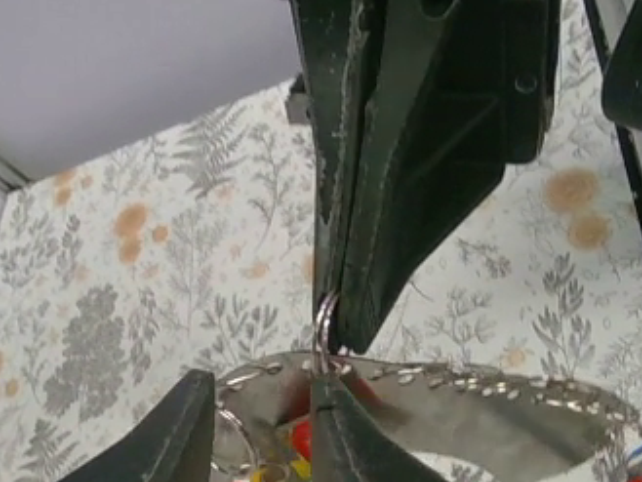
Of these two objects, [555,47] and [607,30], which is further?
[607,30]

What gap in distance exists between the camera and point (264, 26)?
0.82 m

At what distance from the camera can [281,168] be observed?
2.417 feet

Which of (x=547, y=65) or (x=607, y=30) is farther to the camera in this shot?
(x=607, y=30)

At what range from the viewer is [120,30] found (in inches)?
32.35

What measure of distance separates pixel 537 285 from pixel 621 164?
0.11 metres

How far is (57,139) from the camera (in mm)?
950

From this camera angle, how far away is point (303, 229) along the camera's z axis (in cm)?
68.0

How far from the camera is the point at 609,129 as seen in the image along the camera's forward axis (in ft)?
1.93

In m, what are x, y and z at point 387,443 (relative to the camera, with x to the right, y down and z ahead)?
(0.009, 0.028, 0.105)

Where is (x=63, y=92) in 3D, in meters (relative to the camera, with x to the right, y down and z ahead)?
(-0.305, -0.175, 0.891)

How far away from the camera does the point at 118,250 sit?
79.1 cm

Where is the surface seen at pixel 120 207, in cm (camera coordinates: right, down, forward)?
(-22.2, -3.6, 83.0)

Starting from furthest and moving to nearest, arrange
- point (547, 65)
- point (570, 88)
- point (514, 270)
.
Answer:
point (570, 88) > point (514, 270) > point (547, 65)

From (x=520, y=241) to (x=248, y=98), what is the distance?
14.66 inches

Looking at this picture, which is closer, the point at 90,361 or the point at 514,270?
the point at 514,270

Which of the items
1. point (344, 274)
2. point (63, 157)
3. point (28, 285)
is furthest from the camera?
point (63, 157)

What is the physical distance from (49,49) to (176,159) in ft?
0.63

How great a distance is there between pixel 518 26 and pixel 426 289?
0.40m

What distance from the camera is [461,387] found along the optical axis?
0.607 feet

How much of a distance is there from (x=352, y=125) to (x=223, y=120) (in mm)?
667

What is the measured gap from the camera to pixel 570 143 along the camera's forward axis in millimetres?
597

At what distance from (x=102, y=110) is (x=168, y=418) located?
33.61 inches
